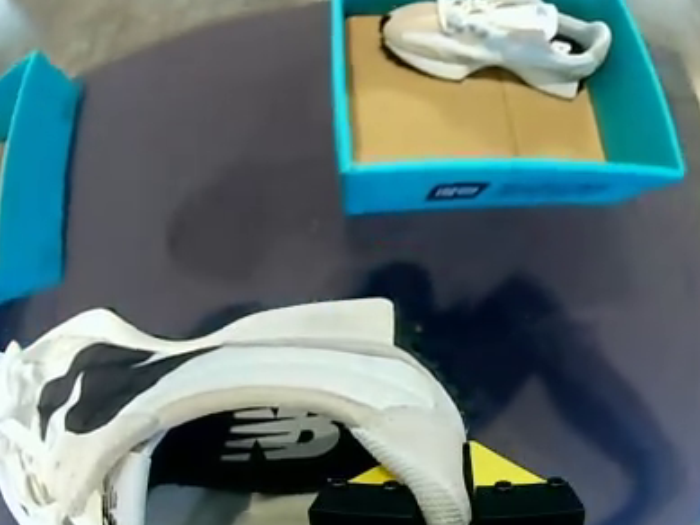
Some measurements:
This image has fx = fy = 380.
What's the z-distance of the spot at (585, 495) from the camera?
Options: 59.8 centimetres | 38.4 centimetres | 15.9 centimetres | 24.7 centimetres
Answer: 38.4 centimetres
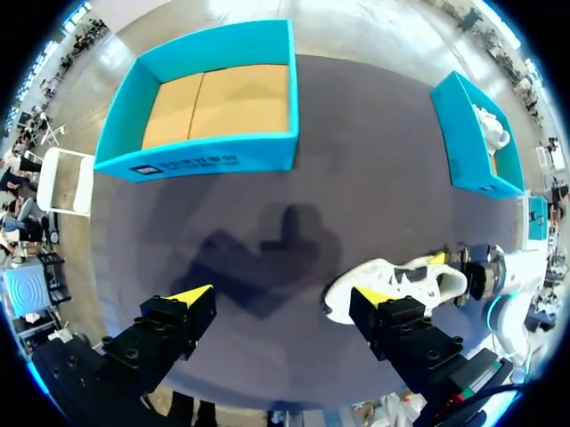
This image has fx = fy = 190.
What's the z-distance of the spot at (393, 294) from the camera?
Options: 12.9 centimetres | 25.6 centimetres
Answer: 25.6 centimetres
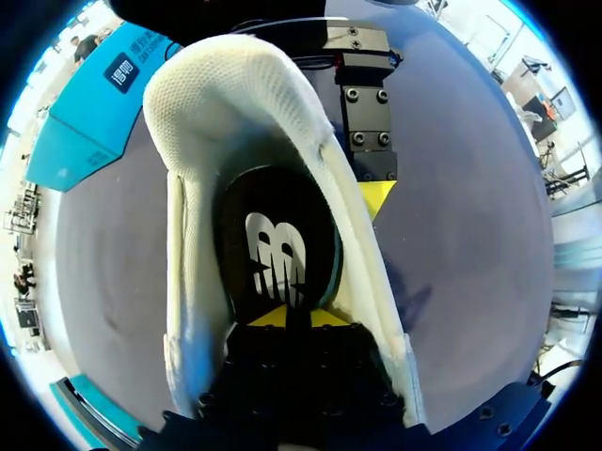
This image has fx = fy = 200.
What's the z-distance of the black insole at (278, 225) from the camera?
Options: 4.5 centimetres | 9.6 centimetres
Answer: 9.6 centimetres
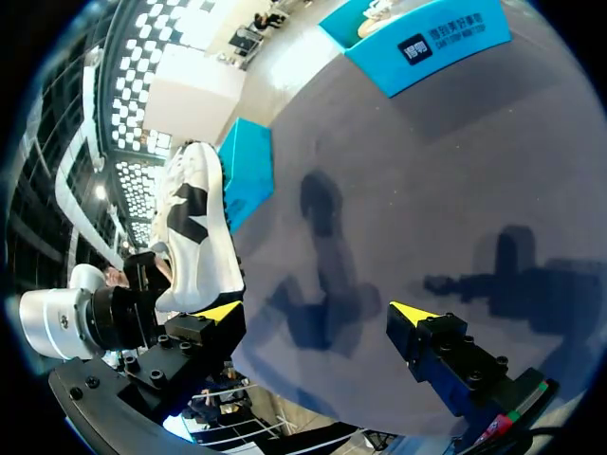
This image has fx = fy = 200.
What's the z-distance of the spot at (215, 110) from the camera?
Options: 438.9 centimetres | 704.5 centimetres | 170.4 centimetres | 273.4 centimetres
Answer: 438.9 centimetres
